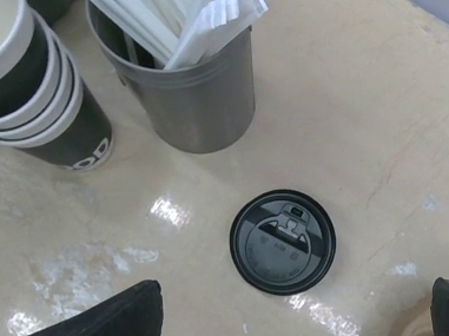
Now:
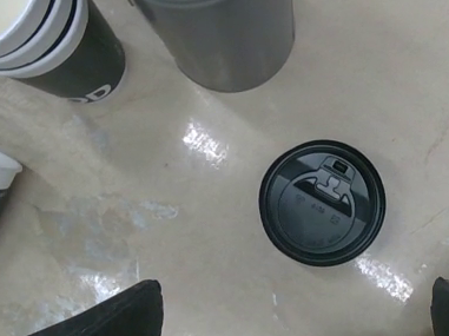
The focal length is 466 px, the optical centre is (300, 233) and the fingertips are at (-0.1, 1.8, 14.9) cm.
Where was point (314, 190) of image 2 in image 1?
[275, 231]
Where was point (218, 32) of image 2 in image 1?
[195, 106]
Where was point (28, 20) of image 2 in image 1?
[39, 103]
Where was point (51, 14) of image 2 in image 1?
[55, 99]
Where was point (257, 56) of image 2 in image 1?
[224, 124]
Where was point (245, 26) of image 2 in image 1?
[216, 101]
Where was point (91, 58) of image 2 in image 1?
[84, 131]
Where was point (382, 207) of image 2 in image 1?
[333, 244]
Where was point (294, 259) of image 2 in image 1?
[261, 291]
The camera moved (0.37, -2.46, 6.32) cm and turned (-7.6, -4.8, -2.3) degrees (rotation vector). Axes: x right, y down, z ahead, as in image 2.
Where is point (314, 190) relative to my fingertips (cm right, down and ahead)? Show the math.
Same point in image 1: (275, 231)
Lens distortion: small
Corrected for the turn = (275, 231) rotated by (7.6, 4.8, 2.3) degrees = (315, 169)
Disparity in y = 169 - 190 = -21 px
Pixels from centre = 169 - 233 = -64 px
Depth = (focal length * move down - pixels from centre * move ahead) / disparity = (466 * (-2.46) - (-64) * 6.32) / (-21) = (-1146.36 - (-404.48)) / (-21) = -741.88 / (-21) = 35.3 cm
Right of the camera = (x - centre x) * depth / focal length = (314 - 300) * 35.3 / 466 = 1.1 cm
Down from the camera = (y - centre y) * depth / focal length = (190 - 233) * 35.3 / 466 = -3.3 cm
Offset = (right, down, depth) - fingertips = (1.1, -3.3, 35.3) - (-0.1, 1.8, 14.9) = (1.2, -5.1, 20.4) cm
Between the fingers? no
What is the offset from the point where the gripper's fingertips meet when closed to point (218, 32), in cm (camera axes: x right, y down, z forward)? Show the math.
Same point in image 1: (195, 106)
Lens distortion: small
Corrected for the turn = (195, 106) rotated by (7.6, 4.8, 2.3) degrees = (238, 36)
Disparity in x = 238 - 218 = 20 px
Pixels from centre = 238 - 300 = -62 px
Depth = (focal length * move right - pixels from centre * move ahead) / disparity = (466 * 0.37 - (-62) * 6.32) / 20 = (172.42 - (-391.84)) / 20 = 564.26 / 20 = 28.2 cm
Right of the camera = (x - centre x) * depth / focal length = (218 - 300) * 28.2 / 466 = -5.0 cm
Down from the camera = (y - centre y) * depth / focal length = (32 - 233) * 28.2 / 466 = -12.2 cm
Offset = (right, down, depth) - fingertips = (-5.0, -12.2, 28.2) - (-0.1, 1.8, 14.9) = (-4.9, -14.0, 13.3) cm
Between the fingers? no
